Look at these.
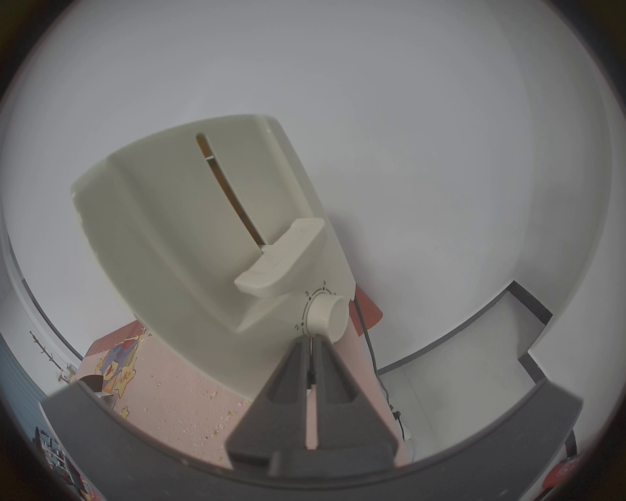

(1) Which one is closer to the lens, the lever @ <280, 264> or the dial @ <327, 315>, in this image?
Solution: Closer: the lever
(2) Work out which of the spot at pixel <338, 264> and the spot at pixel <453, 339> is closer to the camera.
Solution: That's the spot at pixel <338, 264>.
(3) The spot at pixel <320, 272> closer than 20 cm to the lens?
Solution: yes
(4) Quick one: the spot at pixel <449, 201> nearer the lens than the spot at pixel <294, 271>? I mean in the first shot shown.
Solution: no
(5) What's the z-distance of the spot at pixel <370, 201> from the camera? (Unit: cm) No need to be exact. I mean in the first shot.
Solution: Roughly 28 cm from the viewpoint.
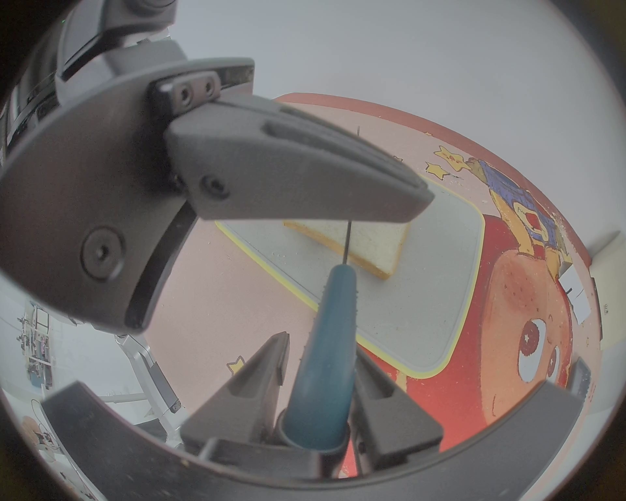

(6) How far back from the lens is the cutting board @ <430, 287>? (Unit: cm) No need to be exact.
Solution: The depth is 12 cm.
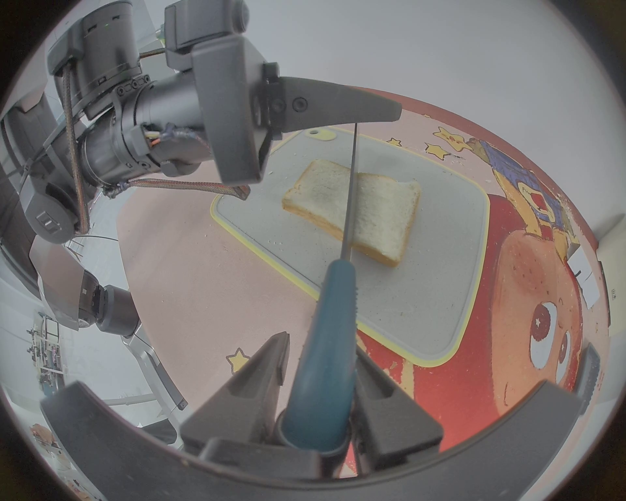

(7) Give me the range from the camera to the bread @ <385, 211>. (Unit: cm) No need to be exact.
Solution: It's roughly 12 cm from the lens.
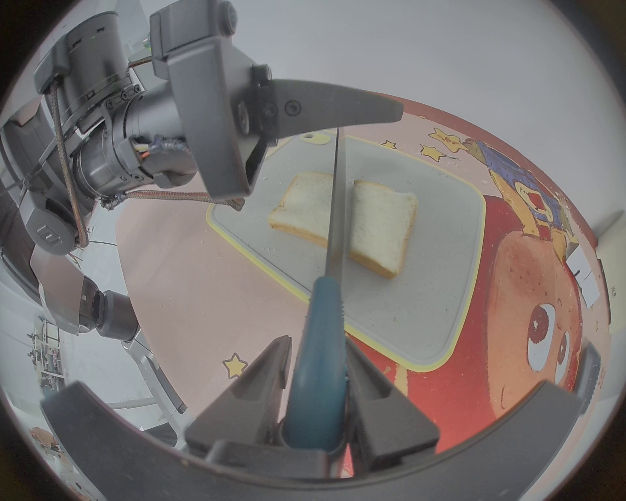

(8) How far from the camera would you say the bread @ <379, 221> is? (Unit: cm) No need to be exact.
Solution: The depth is 12 cm.
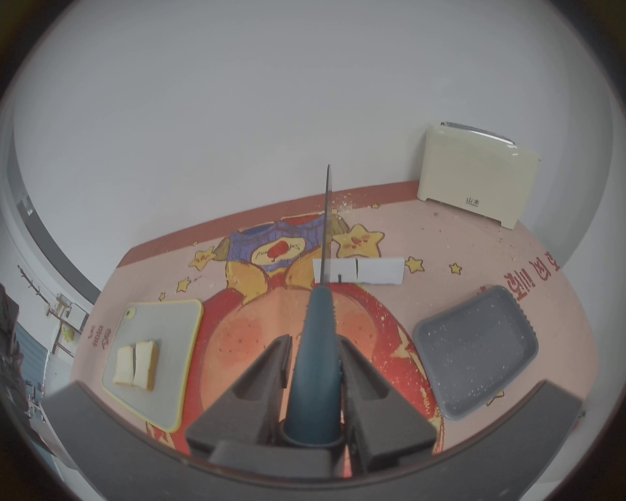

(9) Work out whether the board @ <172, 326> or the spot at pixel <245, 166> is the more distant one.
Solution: The spot at pixel <245, 166>.
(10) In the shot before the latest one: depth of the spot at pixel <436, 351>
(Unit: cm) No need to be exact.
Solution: Its depth is about 9 cm.
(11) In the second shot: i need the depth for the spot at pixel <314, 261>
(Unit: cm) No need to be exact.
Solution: Maybe 14 cm.
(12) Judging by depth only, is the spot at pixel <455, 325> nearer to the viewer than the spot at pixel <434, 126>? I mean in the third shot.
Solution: yes
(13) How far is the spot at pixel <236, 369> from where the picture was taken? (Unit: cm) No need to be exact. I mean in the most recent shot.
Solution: The depth is 16 cm.
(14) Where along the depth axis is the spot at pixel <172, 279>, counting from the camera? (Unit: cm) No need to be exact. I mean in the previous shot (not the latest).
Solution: About 14 cm from the camera.
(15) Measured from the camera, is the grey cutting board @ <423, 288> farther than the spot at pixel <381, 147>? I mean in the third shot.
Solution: no
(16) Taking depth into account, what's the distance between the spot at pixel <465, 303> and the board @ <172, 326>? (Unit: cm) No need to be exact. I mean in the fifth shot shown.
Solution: roughly 40 cm
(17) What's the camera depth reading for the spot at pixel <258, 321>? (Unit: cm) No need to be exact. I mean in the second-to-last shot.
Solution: Estimated at 12 cm.
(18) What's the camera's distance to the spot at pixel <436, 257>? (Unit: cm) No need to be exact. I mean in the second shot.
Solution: 13 cm or so.
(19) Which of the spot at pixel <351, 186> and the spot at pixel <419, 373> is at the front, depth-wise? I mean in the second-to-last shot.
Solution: That would be the spot at pixel <419, 373>.
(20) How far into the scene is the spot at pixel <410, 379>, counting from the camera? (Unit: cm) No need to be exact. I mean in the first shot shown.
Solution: Estimated at 61 cm.
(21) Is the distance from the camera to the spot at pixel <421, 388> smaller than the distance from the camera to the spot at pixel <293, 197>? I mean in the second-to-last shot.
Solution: yes
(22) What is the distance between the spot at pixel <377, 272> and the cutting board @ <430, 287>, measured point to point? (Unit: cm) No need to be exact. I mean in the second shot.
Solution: Estimated: 5 cm.
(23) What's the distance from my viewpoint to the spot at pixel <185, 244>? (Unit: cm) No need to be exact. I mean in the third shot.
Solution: It's 16 cm away.
